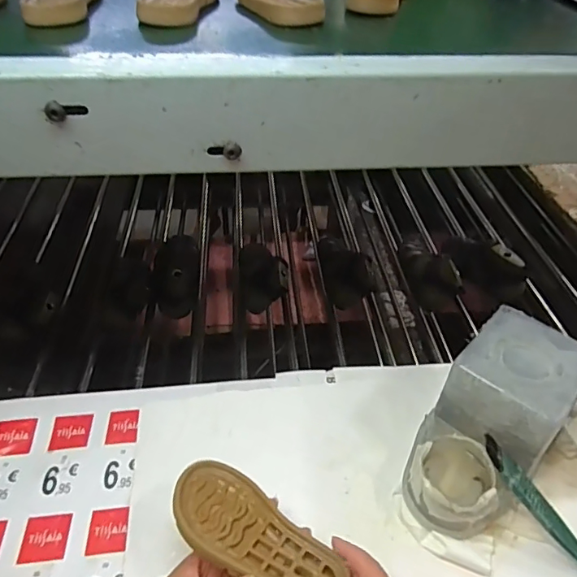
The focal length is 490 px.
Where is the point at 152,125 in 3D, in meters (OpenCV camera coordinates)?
(-0.104, -0.125, 0.379)

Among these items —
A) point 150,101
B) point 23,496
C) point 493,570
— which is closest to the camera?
point 150,101

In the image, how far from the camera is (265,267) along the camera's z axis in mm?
719

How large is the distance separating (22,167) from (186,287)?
0.320 metres

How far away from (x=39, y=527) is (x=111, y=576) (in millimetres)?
87

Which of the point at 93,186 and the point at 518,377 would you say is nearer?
the point at 518,377

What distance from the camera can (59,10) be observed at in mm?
476

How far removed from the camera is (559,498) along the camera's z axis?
0.468m

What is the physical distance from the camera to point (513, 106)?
15.23 inches

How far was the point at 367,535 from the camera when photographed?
444 mm

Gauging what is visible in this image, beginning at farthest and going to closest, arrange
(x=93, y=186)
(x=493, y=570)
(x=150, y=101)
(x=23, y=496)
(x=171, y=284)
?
(x=93, y=186)
(x=171, y=284)
(x=23, y=496)
(x=493, y=570)
(x=150, y=101)

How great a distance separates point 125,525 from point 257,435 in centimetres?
14.5

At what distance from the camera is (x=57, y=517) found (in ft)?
1.502

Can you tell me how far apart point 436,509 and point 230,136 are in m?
0.360

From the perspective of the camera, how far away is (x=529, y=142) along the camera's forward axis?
1.324ft

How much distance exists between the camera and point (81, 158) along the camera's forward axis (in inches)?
15.25

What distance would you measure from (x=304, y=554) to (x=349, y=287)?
0.422 m

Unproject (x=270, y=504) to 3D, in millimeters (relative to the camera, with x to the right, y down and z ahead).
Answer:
(-15, 178, 408)

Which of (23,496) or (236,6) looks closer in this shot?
(23,496)

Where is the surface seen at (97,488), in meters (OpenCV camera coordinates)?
(-0.183, 0.191, 0.476)

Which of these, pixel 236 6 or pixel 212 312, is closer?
pixel 236 6

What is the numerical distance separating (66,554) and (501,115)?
0.520 metres

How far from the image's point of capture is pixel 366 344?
3.486 ft
